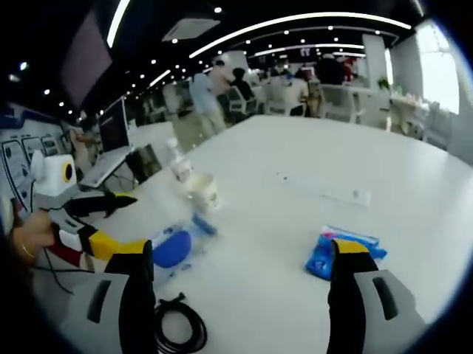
If a cover slid in from the right edge of the image, would the blue tissue pack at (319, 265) be hidden before or after the paper cup?

Before.

Which side of the paper cup needs a block so the blue tissue pack can't slide sideways into it, left or right, from the camera's view?

Right.

Using a depth slice that isolates whichever of the blue tissue pack and the paper cup is nearer, would the slice exclude the paper cup?

Yes.

Of the paper cup and the blue tissue pack, is the blue tissue pack the one that isn't nearer the camera?

No.

